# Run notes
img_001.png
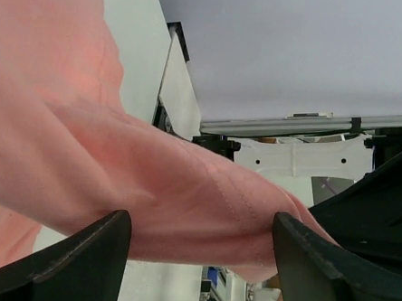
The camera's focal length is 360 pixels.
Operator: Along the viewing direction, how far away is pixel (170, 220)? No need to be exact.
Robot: 15 centimetres.
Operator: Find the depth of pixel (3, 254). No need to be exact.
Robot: 24 centimetres.
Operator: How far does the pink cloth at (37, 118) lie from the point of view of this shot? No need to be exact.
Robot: 14 centimetres.
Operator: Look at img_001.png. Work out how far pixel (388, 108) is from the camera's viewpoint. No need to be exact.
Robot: 88 centimetres.
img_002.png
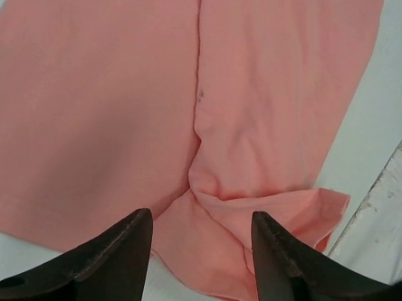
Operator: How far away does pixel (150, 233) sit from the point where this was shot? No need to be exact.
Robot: 15 centimetres.
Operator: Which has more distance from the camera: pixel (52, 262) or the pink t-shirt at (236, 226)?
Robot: The pink t-shirt at (236, 226).
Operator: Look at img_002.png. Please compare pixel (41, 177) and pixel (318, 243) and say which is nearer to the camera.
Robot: Pixel (41, 177).
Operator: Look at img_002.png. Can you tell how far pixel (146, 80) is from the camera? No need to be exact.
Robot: 27 centimetres.
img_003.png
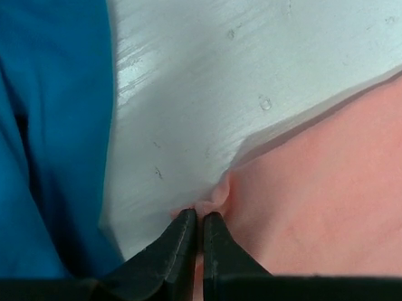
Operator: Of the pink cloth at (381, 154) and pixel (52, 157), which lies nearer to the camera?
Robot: Pixel (52, 157).
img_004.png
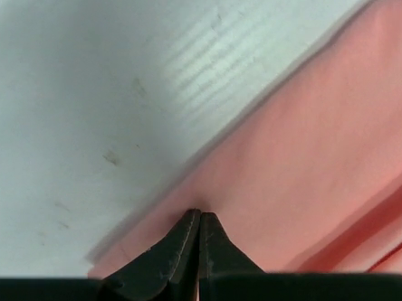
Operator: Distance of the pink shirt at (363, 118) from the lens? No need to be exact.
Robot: 15 centimetres.
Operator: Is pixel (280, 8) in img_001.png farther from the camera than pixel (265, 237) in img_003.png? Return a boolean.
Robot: True
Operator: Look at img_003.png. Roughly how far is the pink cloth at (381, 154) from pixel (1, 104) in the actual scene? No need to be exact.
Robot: 14 centimetres.
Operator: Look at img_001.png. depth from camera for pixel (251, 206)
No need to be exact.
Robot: 14 centimetres.
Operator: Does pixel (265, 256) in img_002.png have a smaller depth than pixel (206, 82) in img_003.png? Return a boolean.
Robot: True
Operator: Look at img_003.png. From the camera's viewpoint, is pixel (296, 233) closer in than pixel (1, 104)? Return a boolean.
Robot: False
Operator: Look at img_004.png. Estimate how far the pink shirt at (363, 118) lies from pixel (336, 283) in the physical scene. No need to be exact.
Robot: 13 centimetres.
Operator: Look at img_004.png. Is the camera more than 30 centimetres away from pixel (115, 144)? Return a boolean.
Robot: False
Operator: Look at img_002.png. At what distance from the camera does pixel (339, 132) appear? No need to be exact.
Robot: 34 centimetres.
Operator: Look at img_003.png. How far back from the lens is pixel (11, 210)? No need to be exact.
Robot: 11 centimetres.
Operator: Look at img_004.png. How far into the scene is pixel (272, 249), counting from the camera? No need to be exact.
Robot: 18 centimetres.
